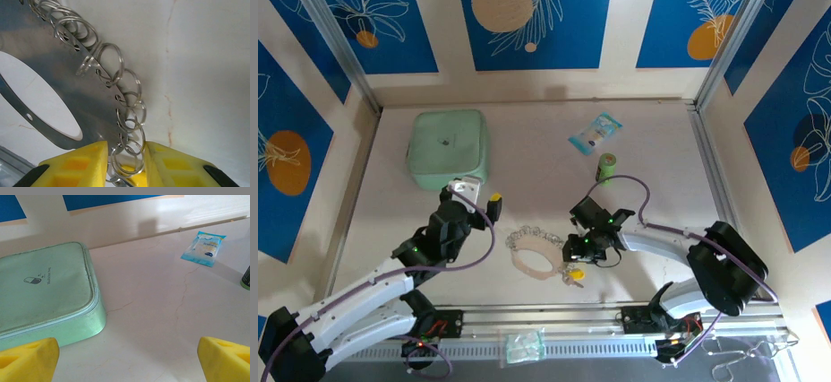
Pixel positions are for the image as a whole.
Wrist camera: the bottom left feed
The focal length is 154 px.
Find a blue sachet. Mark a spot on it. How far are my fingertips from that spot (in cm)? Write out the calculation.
Where the fingertips would meet: at (127, 345), depth ≈ 9.4 cm
Blue sachet: at (204, 247), depth ≈ 48.6 cm
Forward = object depth − fingertip depth = 48.6 − 9.4 = 39.2 cm
Right of the fingertips ≈ 25.0 cm
Down from the fingertips ≈ -16.4 cm
Total distance = √(forward² + right² + down²) = √(39.2² + 25.0² + (-16.4)²) = 49.3 cm
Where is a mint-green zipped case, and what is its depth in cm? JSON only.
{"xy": [43, 296], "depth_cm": 27.9}
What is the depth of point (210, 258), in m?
0.454
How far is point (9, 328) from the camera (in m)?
0.231
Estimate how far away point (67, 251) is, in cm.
38.1
